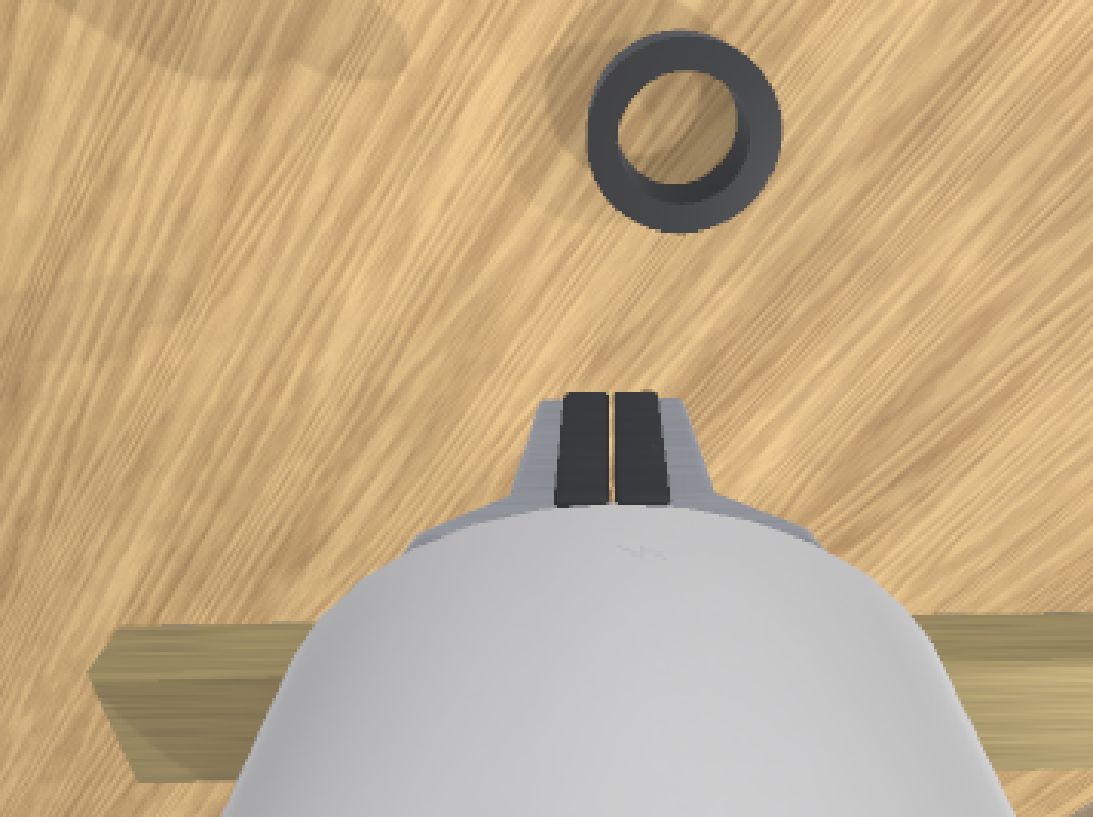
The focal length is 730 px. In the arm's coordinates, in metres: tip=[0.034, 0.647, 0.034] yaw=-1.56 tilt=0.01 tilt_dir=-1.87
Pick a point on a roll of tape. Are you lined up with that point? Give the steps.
Roll of tape: at (714, 185)
Spot straight below the gripper: (606, 218)
Gap right in the image ≈ 0.028 m
Gap up in the image ≈ 0.012 m
Image right, in the arm's axes = (cos(yaw), sin(yaw)) = (cos(-1.56), sin(-1.56)) = (0.011, -1.000)
Image up, in the arm's axes = (-sin(yaw), cos(yaw)) = (1.000, 0.011)
Move = gap right × image right + gap up × image up = 0.028 × (0.011, -1.000) + 0.012 × (1.000, 0.011) = (0.012, -0.028) m
Target = tip + move = (0.034, 0.647) + (0.012, -0.028) = (0.046, 0.619) m
Length of the move = √(0.012² + (-0.028)²) = 0.030 m
Lined up (within 0.02 m)? 0.030 ≥ 0.02, so no
